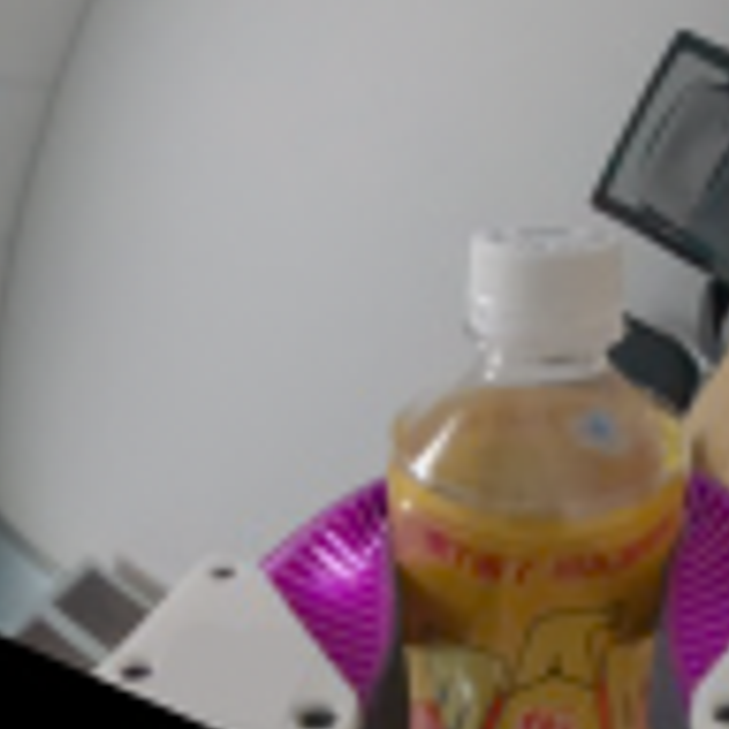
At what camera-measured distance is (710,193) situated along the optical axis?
40.28 inches

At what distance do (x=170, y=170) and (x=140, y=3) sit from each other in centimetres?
53.3

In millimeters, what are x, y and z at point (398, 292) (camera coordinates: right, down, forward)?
(90, -190, 1757)

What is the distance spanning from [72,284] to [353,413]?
1064 mm

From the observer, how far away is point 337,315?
6.009 feet

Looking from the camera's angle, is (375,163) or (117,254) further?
(117,254)

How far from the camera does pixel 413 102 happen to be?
1.59 m

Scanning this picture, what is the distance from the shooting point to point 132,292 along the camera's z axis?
6.675ft

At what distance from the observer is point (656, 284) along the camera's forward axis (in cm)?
154.9

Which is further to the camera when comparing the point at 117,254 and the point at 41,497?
the point at 41,497

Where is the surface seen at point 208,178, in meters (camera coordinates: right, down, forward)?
(-0.465, -0.503, 1.832)

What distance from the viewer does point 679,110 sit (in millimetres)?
1031

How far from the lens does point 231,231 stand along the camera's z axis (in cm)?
185.7

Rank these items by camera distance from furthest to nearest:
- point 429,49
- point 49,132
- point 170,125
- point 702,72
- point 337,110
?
point 49,132, point 170,125, point 337,110, point 429,49, point 702,72

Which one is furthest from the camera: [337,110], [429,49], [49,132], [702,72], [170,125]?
[49,132]

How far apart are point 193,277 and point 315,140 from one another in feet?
1.85

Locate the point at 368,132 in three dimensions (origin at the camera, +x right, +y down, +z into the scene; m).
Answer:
(-0.003, -0.591, 1.650)

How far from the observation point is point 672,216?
1.11 meters

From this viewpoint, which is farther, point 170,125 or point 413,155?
point 170,125

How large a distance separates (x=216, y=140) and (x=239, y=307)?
47.7 cm

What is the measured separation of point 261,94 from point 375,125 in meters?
0.35

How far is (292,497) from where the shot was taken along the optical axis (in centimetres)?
207.7

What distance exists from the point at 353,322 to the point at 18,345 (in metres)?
1.41
